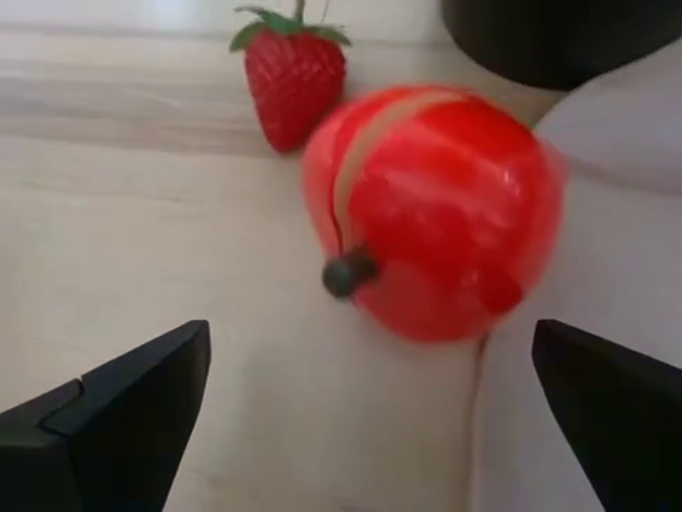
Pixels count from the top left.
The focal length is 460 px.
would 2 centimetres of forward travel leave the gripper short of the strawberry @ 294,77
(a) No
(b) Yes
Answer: (b)
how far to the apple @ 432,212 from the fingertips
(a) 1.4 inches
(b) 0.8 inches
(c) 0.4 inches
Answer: (a)
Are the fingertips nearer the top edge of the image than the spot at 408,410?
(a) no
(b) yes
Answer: (b)
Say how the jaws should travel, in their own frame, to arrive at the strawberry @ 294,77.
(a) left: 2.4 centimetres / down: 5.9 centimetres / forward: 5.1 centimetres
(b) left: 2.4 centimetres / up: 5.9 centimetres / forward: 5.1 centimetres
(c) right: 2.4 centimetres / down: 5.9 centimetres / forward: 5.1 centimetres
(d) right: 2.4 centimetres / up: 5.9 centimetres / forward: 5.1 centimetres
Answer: (b)
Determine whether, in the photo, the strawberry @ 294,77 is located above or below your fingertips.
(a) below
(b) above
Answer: (b)
